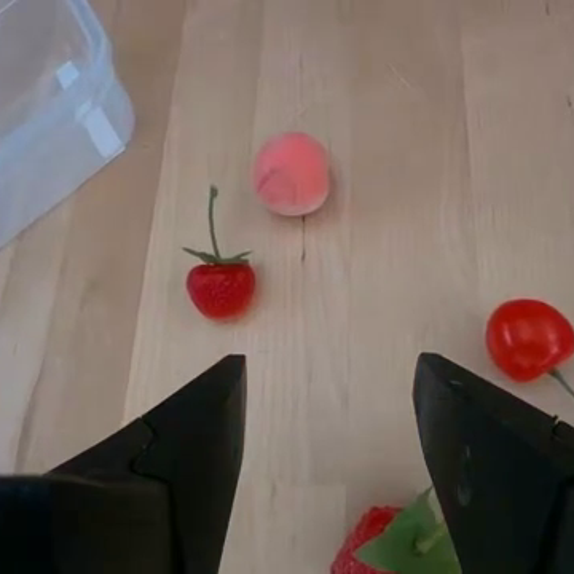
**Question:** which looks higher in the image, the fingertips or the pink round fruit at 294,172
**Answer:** the pink round fruit at 294,172

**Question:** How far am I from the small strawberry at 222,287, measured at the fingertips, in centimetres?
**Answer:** 9.8 centimetres

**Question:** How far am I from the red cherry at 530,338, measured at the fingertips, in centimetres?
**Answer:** 7.7 centimetres

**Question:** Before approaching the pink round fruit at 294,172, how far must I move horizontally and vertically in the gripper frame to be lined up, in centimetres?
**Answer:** 0.8 centimetres left, 3.1 centimetres up

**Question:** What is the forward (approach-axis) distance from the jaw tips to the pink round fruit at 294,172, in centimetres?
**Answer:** 10.5 centimetres

